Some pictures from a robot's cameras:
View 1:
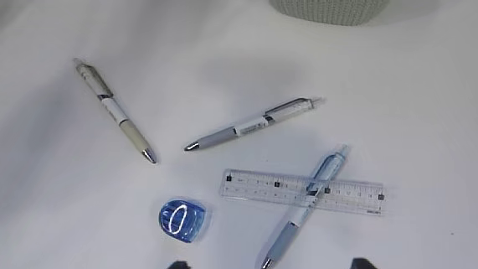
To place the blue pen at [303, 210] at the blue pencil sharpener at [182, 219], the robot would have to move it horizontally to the left in the image.
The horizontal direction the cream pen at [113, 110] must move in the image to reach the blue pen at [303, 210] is right.
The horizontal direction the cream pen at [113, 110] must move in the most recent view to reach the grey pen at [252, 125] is right.
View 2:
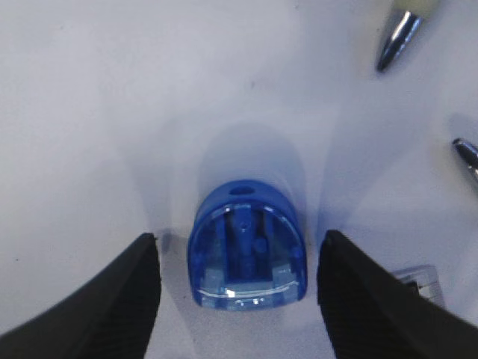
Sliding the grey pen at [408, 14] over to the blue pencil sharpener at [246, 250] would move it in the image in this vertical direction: down.
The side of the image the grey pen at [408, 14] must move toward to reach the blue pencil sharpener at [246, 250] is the left.
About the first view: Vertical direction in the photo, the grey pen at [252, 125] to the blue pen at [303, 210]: down.
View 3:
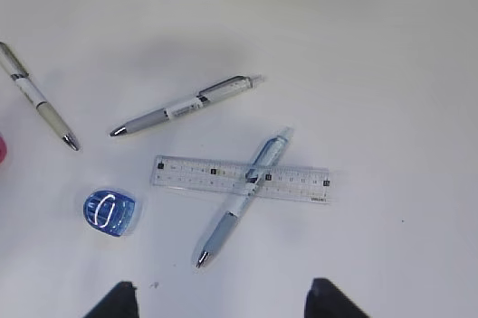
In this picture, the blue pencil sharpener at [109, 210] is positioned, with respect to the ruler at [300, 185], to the left.
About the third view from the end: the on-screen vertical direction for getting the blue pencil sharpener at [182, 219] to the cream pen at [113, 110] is up
